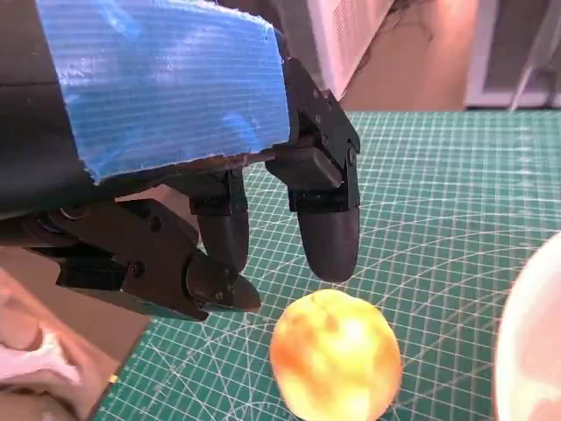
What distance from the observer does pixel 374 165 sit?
334 mm

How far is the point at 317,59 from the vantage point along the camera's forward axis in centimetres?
151.5

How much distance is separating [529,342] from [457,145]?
0.221 m

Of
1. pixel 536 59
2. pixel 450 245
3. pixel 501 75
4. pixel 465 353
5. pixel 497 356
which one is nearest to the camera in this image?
pixel 497 356

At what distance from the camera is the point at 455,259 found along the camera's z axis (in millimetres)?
248

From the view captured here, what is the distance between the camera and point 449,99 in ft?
4.905

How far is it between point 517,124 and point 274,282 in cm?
26.8

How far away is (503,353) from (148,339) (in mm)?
242

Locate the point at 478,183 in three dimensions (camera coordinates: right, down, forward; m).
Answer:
(0.167, -0.024, 0.286)

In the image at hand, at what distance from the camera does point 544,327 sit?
152 mm

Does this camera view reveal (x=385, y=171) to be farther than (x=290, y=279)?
Yes

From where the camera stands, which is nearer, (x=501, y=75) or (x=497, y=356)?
(x=497, y=356)

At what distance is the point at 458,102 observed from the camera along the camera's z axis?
1465mm

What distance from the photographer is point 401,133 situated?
0.354m

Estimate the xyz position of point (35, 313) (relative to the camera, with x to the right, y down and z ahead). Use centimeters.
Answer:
(-42.6, 17.7, 59.5)

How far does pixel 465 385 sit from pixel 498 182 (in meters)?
0.168

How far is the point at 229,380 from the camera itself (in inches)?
9.17

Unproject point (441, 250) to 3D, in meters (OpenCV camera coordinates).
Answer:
(0.121, 0.028, 0.255)

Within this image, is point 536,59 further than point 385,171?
Yes

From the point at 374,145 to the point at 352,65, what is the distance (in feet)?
5.241

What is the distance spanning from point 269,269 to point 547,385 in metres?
0.186

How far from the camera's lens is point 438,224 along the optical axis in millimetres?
271

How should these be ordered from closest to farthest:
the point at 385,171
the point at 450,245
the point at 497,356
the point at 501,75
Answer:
the point at 497,356, the point at 450,245, the point at 385,171, the point at 501,75
